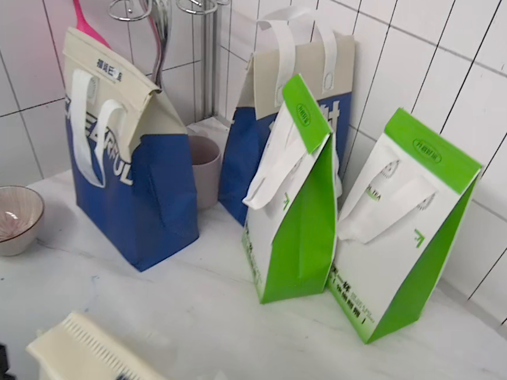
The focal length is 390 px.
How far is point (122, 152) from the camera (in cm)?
46.2
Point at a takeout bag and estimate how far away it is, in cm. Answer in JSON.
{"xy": [292, 194], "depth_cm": 43.8}
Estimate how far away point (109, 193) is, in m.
0.522
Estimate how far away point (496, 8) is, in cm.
45.5
